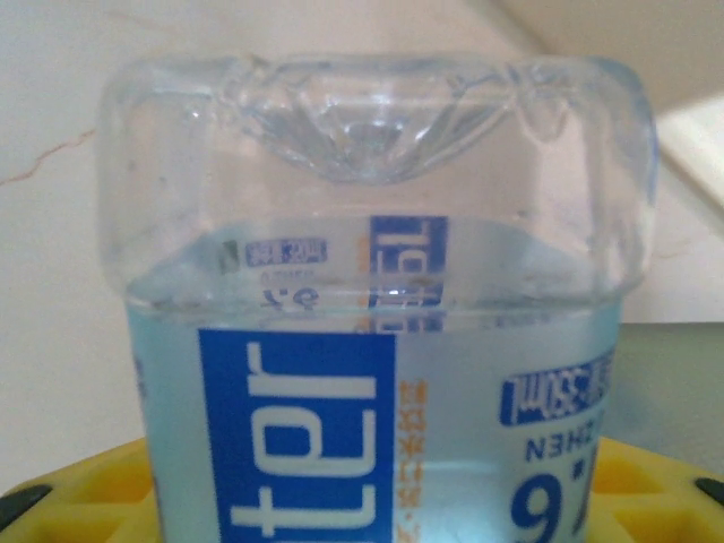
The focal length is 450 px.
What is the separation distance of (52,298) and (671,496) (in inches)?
9.98

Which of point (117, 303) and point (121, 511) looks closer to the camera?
point (121, 511)

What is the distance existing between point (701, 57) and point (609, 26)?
71mm

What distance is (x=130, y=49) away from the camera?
0.240m

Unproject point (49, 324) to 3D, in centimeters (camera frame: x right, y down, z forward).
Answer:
(-15.5, 2.6, 21.8)

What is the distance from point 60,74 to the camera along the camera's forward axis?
227 millimetres

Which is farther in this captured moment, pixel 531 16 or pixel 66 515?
pixel 531 16

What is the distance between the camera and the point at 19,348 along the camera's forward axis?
21.3cm

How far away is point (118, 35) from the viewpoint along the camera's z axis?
0.238 m

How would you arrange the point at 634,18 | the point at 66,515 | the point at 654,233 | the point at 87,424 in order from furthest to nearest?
the point at 654,233 → the point at 634,18 → the point at 87,424 → the point at 66,515

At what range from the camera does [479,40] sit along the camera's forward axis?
0.332 metres

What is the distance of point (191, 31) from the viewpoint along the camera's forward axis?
0.253 meters

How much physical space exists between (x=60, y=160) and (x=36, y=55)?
54mm

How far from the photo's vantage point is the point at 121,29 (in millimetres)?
239

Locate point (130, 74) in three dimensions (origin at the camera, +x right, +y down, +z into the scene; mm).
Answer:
(-124, -106, 236)

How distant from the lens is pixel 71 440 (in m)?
0.219

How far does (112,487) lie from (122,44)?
249mm
